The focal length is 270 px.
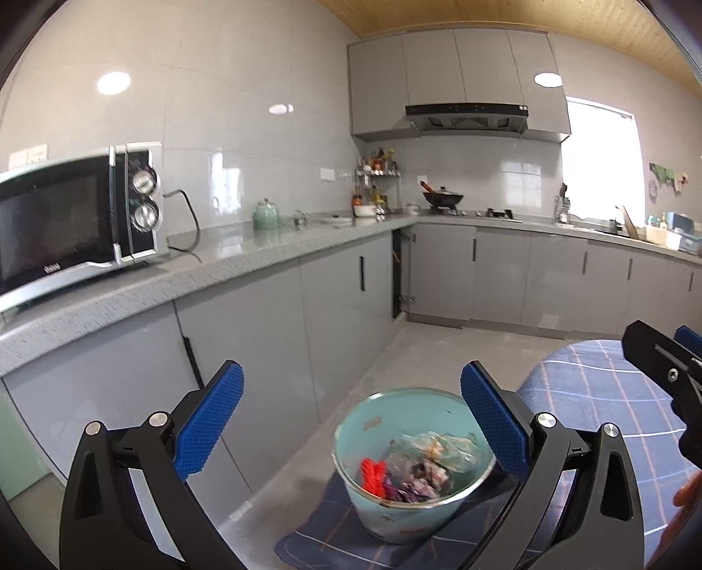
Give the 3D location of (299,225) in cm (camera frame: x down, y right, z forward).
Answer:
(-31.3, -25.7, 129.7)

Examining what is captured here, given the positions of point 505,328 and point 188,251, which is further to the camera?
point 505,328

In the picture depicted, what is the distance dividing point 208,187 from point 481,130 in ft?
6.777

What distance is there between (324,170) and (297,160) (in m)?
0.296

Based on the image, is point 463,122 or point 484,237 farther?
point 463,122

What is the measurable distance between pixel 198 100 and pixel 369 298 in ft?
4.010

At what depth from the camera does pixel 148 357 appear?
375 mm

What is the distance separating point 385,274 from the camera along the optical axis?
1.401 meters

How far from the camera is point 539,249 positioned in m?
1.435

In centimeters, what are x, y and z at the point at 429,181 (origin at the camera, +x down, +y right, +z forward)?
(-92.0, 66.9, 214.4)

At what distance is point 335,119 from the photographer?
1779mm

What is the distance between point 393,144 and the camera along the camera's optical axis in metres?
2.180

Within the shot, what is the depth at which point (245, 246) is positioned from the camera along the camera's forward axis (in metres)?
0.645

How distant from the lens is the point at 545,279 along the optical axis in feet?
4.811

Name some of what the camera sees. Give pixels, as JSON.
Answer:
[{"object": "microwave", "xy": [73, 219]}]

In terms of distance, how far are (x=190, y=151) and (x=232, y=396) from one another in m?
1.178

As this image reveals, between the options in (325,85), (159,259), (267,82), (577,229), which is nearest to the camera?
(159,259)

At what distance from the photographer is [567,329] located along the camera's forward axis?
1457 mm
